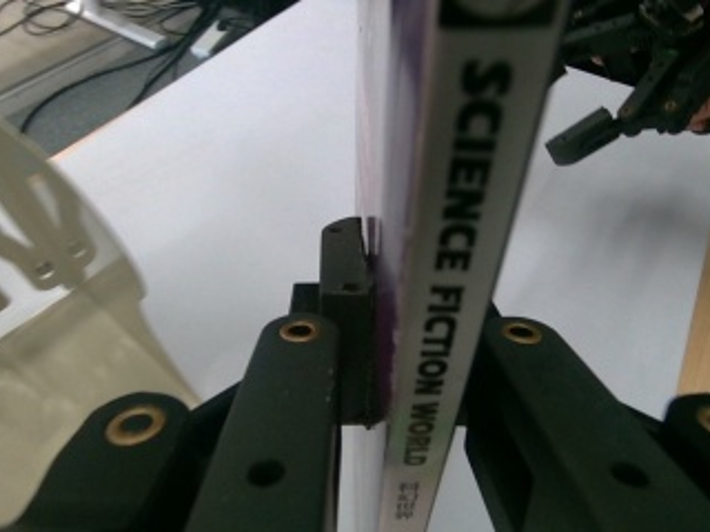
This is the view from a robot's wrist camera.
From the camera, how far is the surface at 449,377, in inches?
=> Roughly 2.6 inches from the viewpoint.
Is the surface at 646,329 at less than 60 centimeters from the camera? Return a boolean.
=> true
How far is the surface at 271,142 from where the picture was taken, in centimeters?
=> I'd say 44.1 centimeters.
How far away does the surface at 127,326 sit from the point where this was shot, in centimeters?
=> It's 32.1 centimeters away.
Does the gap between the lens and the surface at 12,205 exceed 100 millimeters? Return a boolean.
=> true
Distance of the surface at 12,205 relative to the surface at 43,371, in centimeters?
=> roughly 10.6 centimeters
